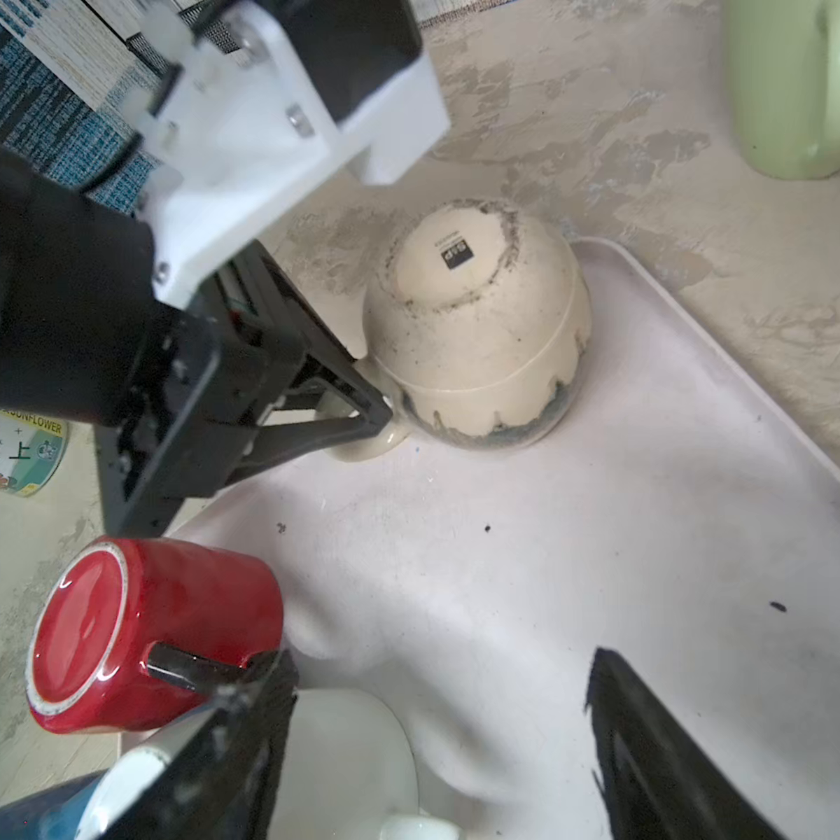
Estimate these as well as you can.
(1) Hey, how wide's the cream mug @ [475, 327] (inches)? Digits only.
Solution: 3.6
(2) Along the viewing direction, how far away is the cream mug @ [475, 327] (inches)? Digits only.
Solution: 6.8
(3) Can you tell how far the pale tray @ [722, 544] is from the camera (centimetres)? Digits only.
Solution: 18.6
